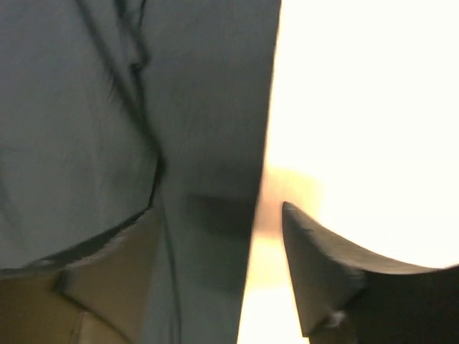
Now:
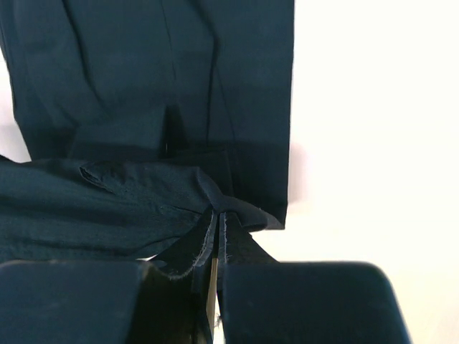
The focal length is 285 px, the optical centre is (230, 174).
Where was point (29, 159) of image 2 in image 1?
out of view
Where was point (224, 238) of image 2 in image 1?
on the gripper
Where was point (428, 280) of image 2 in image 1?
out of view
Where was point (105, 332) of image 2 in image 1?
on the gripper
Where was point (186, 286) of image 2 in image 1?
on the gripper
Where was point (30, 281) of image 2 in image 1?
on the gripper
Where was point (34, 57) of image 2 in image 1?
out of view
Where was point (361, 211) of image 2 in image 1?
out of view
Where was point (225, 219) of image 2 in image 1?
on the gripper
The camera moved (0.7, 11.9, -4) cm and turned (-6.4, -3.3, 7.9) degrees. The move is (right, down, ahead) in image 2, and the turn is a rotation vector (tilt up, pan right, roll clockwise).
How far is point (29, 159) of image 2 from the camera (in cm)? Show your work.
Match in image 1: out of view, so can't triangulate
Depth by eye ≈ 29.5 cm
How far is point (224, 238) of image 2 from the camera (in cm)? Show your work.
Match in image 1: it moves with the camera, so can't triangulate
Depth by eye ≈ 9.6 cm
